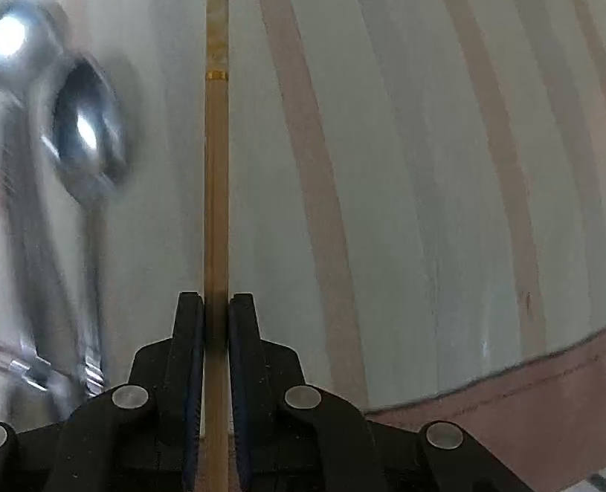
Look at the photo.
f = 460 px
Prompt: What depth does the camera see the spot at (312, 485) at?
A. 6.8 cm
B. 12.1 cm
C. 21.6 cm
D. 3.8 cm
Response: A. 6.8 cm

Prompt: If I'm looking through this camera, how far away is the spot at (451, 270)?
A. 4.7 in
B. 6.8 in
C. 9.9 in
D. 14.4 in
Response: B. 6.8 in

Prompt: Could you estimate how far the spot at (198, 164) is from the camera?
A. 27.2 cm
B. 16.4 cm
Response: B. 16.4 cm

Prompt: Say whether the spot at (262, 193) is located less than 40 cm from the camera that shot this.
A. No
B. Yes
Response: B. Yes

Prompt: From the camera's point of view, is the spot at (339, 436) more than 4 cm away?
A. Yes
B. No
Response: A. Yes

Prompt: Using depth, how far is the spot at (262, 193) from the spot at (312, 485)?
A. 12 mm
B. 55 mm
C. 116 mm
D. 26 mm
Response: C. 116 mm

